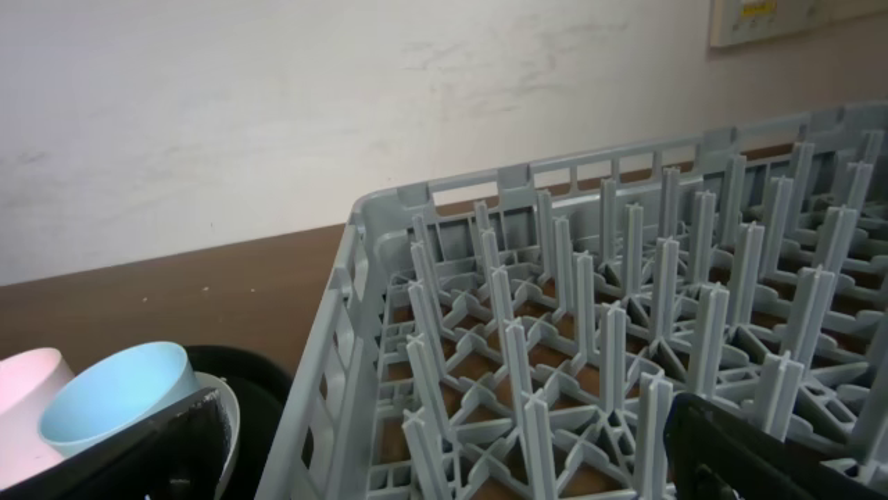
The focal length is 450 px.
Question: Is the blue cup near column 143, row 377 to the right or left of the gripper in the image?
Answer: Left.

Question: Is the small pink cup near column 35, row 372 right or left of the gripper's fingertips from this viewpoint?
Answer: Left.

